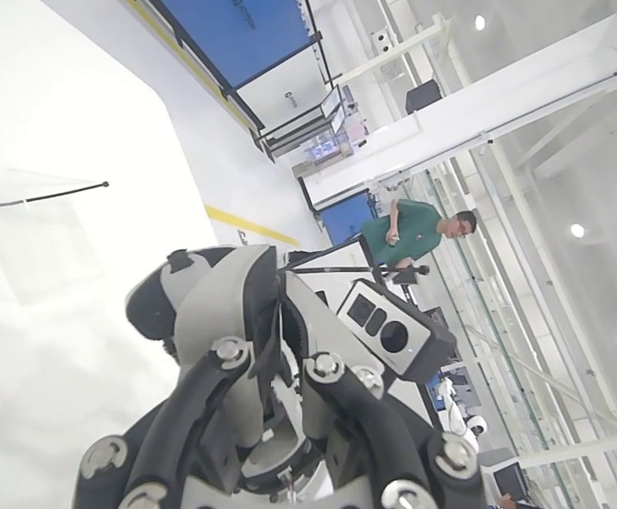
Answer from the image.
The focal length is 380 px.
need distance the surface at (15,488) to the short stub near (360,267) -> Approximately 83.8 cm
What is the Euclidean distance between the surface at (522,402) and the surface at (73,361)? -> Approximately 580.5 cm
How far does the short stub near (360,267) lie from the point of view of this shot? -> Approximately 96.3 cm
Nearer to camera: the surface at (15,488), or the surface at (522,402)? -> The surface at (15,488)
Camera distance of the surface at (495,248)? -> Approximately 502.7 cm
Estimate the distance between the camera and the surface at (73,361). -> Approximately 26.7 cm
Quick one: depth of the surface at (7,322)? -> Approximately 23.1 cm
